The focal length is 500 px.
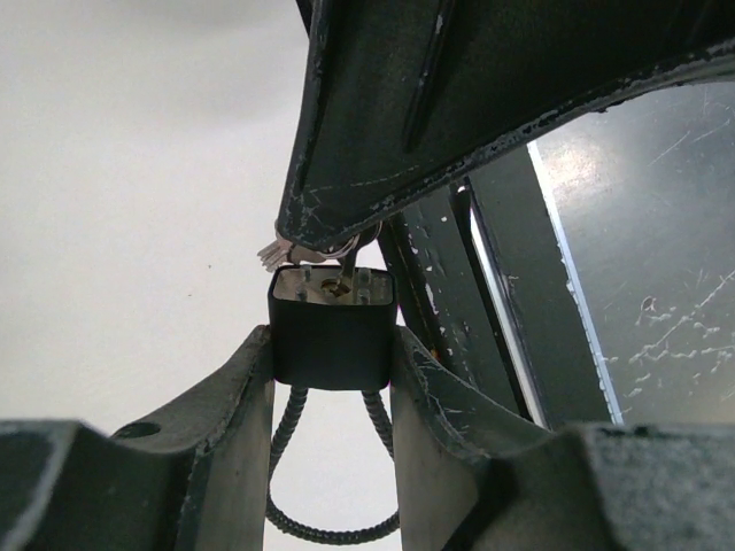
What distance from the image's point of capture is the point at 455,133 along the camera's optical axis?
0.324 feet

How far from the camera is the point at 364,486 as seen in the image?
358 mm

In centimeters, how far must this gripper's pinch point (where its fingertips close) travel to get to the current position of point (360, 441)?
23.2

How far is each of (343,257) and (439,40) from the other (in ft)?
0.193

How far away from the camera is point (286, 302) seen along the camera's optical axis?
0.127 m

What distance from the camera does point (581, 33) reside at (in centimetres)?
8.7

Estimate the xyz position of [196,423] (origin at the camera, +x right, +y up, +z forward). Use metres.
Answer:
(-0.027, -0.023, 0.076)

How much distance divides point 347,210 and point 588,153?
365mm

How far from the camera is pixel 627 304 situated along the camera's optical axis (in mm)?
425

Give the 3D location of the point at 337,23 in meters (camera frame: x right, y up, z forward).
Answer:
(-0.006, 0.049, 0.096)

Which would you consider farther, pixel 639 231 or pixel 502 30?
pixel 639 231

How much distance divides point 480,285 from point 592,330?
108 mm

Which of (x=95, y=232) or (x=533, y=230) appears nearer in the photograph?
(x=95, y=232)

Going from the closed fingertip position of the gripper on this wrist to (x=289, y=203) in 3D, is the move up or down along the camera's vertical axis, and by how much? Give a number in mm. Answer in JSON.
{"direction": "up", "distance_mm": 35}

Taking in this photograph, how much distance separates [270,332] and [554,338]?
12.64 inches

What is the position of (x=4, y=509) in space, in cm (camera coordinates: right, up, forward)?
(-2.3, -1.5, 3.0)

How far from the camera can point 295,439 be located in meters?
0.341

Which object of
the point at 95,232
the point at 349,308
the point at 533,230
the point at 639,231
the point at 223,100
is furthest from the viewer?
the point at 639,231

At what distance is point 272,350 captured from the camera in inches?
5.01

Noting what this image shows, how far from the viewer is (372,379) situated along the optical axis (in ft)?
0.449

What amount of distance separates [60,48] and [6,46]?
2.9cm

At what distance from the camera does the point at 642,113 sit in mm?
432

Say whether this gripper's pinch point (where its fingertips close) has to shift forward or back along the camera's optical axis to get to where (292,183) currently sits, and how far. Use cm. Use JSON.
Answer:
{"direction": "back", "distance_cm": 3.6}

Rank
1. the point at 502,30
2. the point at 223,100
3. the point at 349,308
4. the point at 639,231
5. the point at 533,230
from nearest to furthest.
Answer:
1. the point at 502,30
2. the point at 349,308
3. the point at 223,100
4. the point at 533,230
5. the point at 639,231

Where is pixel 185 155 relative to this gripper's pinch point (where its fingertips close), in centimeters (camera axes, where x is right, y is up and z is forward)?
(-10.9, 9.6, 16.7)

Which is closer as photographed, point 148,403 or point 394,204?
point 394,204

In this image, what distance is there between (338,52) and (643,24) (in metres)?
0.054
